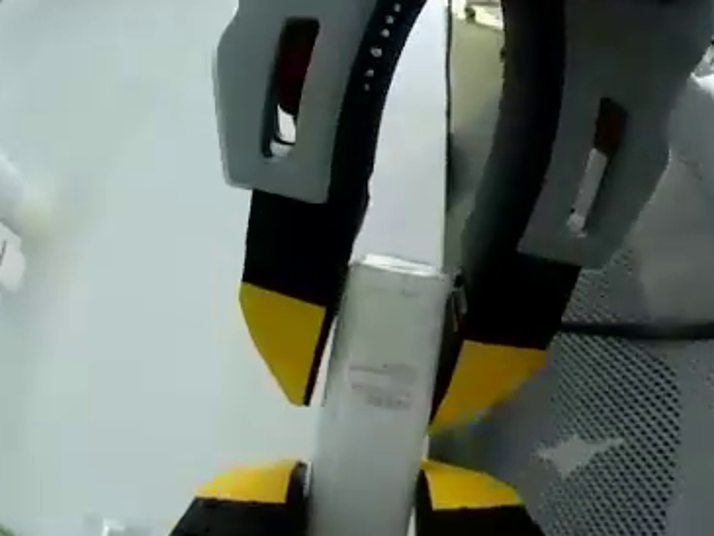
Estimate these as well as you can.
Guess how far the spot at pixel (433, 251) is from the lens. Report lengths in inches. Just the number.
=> 10.5
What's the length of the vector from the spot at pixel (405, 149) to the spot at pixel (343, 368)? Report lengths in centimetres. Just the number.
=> 23.9
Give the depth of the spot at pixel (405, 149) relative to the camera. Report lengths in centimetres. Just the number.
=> 30.3
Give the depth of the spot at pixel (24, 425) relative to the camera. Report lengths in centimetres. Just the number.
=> 22.2
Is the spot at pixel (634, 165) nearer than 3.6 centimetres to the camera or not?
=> No
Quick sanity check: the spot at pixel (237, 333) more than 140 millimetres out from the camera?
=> Yes
